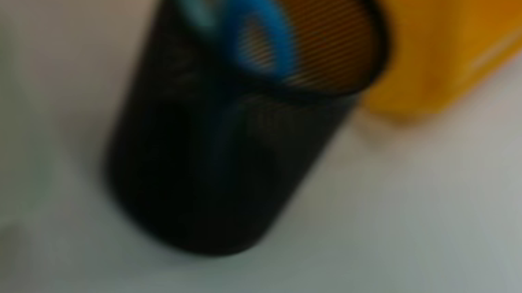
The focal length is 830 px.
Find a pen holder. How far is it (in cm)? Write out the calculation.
Pixel: (218, 140)
Edge pixels: (152, 30), (322, 151)
Size in the image = √((322 − 152)² + (151 − 30)²) = 209 px
True size ≈ 7.2 cm
Distance from the camera = focal length × true size / size in the image = 830 × 7.2 / 209 = 28.6 cm
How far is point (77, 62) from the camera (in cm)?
38.1
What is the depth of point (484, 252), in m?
0.413
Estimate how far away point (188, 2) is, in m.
0.270
